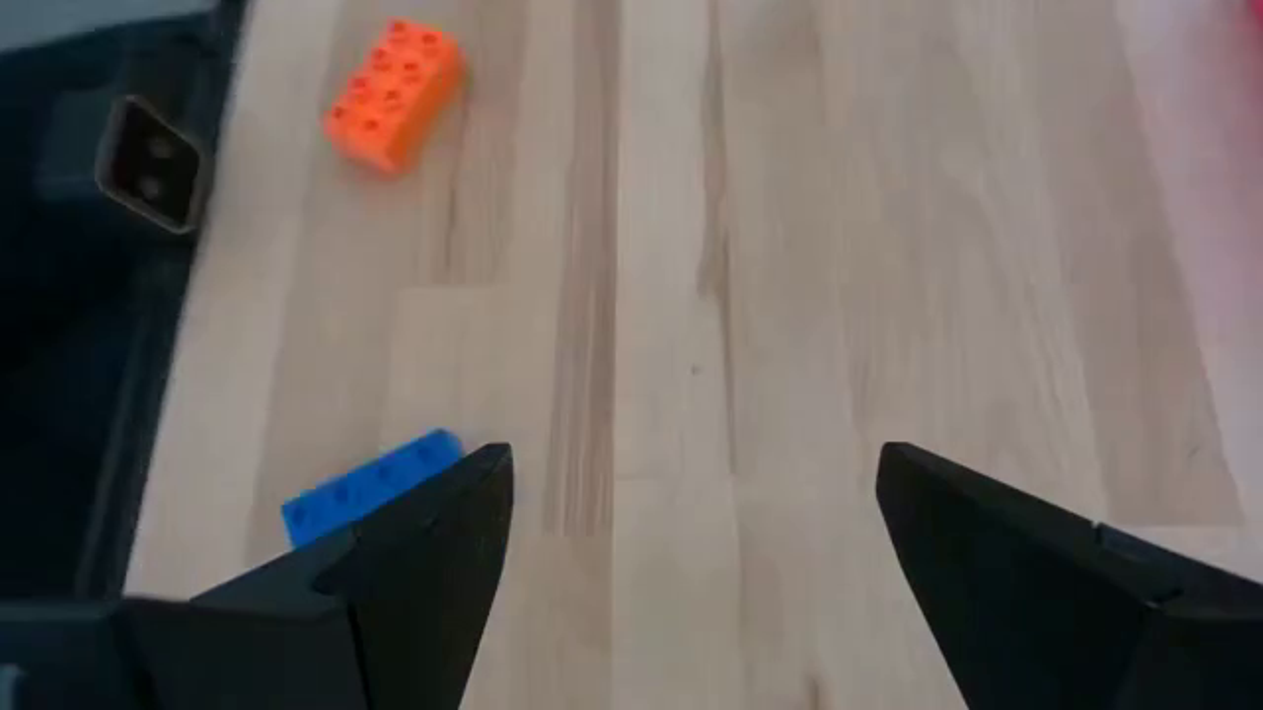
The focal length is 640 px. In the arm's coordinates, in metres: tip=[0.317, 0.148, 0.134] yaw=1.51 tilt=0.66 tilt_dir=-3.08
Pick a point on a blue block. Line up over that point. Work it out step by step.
Blue block: pixel (352, 494)
Where the gripper would land: (696, 516)
Error right in the image ≈ -0.118 m
Error up in the image ≈ 0.006 m
Image right, in the arm's axes = (cos(yaw), sin(yaw)) = (cos(1.51), sin(1.51)) = (0.061, 0.998)
Image up, in the arm's axes = (-sin(yaw), cos(yaw)) = (-0.998, 0.061)
Move = error right × image right + error up × image up = -0.118 × (0.061, 0.998) + 0.006 × (-0.998, 0.061) = (-0.013, -0.117) m
New position = tip + move = (0.317, 0.148) + (-0.013, -0.117) = (0.304, 0.031) m
Distance to move = √((-0.013)² + (-0.117)²) = 0.118 m
Already lined up (within 0.02 m)? 0.118 ≥ 0.02, so no
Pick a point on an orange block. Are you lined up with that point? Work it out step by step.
Orange block: pixel (401, 87)
Where the gripper would land: (696, 516)
Error right in the image ≈ -0.120 m
Error up in the image ≈ 0.175 m
Image right, in the arm's axes = (cos(yaw), sin(yaw)) = (cos(1.51), sin(1.51)) = (0.061, 0.998)
Image up, in the arm's axes = (-sin(yaw), cos(yaw)) = (-0.998, 0.061)
Move = error right × image right + error up × image up = -0.120 × (0.061, 0.998) + 0.175 × (-0.998, 0.061) = (-0.182, -0.109) m
New position = tip + move = (0.317, 0.148) + (-0.182, -0.109) = (0.135, 0.039) m
Distance to move = √((-0.182)² + (-0.109)²) = 0.212 m
Lined up (within 0.02 m)? 0.212 ≥ 0.02, so no
